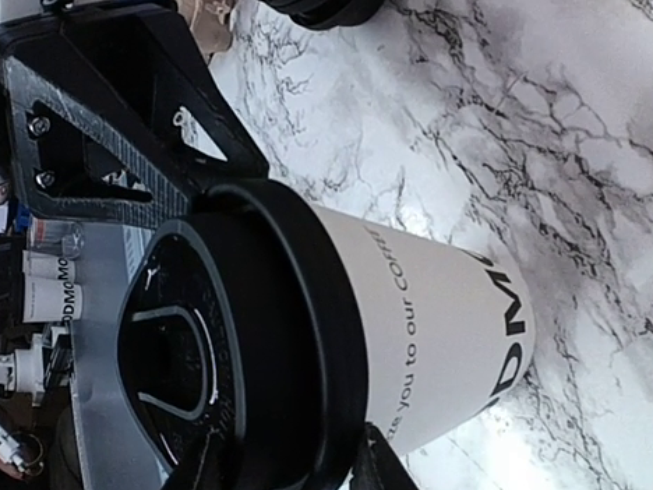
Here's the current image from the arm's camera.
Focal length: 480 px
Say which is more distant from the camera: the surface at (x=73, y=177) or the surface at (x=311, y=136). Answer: The surface at (x=311, y=136).
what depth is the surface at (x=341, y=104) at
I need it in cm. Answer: Around 26 cm.
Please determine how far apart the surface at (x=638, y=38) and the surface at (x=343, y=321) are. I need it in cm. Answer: Around 15 cm.
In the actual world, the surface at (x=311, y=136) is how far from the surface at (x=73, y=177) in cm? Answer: Around 16 cm.
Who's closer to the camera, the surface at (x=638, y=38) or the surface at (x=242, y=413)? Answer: The surface at (x=242, y=413).
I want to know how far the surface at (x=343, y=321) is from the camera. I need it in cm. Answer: Around 9 cm.
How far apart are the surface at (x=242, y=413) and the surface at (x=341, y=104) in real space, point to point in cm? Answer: Around 21 cm.
